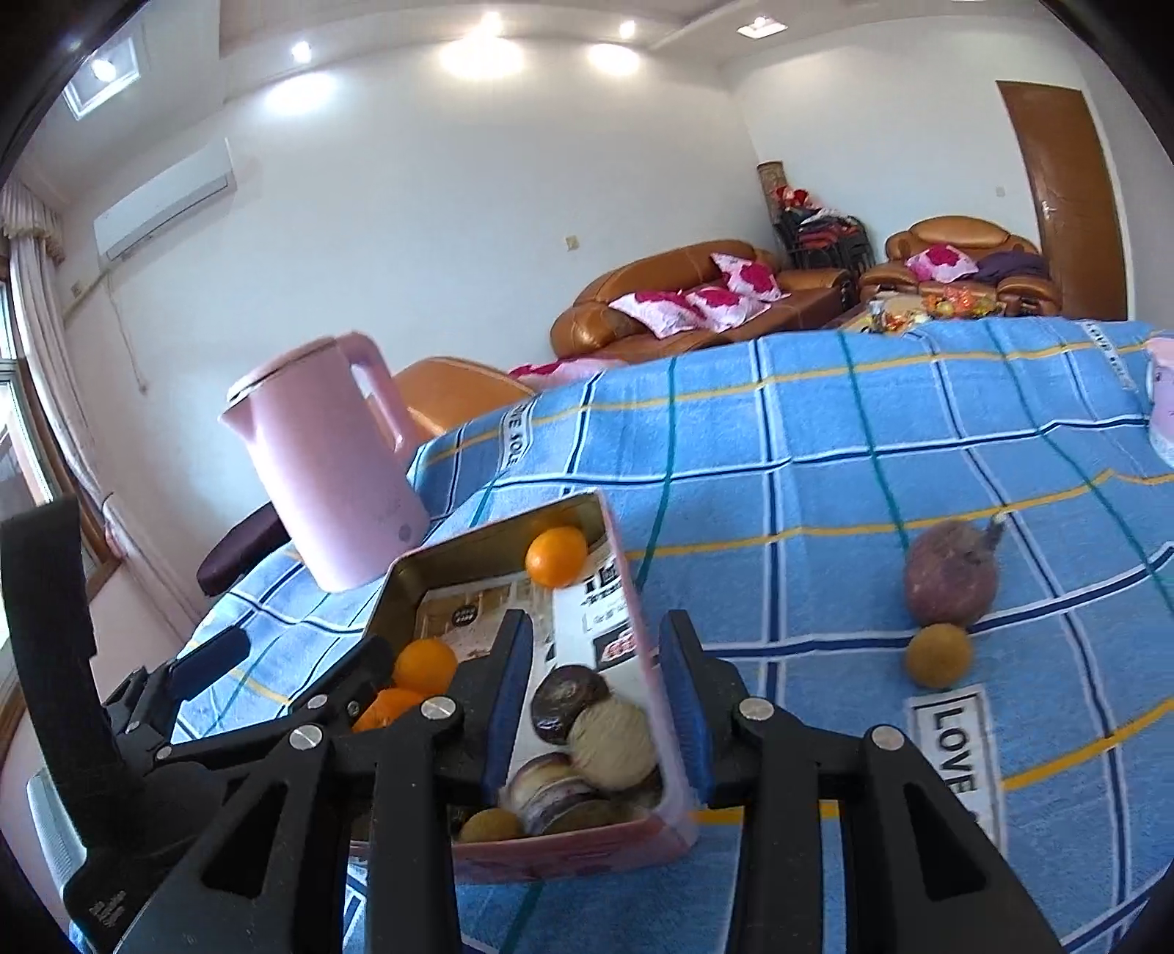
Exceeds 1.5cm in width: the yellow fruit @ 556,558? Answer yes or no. yes
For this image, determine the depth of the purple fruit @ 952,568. 13.7cm
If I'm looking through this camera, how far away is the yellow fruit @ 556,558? 26.2cm
